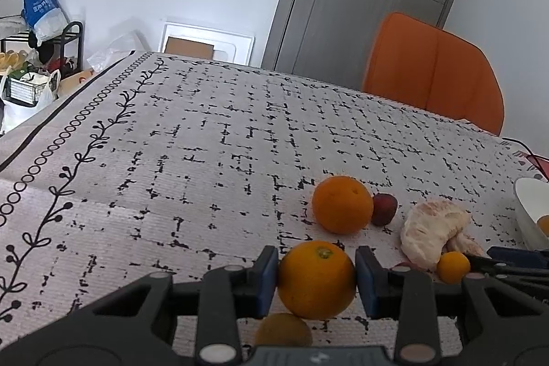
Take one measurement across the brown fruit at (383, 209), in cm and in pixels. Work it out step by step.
Actual size ≈ 2.5 cm
Edges: (383, 225), (385, 193)
Size in the image = √((385 − 383)² + (225 − 193)²) = 32 px
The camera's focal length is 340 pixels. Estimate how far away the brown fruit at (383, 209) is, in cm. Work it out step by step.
Depth = focal length × actual size ÷ size in the image = 340 × 2.5 ÷ 32 = 26.6 cm
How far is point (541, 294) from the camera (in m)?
0.143
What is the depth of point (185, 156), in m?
0.256
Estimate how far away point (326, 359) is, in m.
0.058
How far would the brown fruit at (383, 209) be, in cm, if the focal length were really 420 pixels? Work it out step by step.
Depth = focal length × actual size ÷ size in the image = 420 × 2.5 ÷ 32 = 32.8 cm
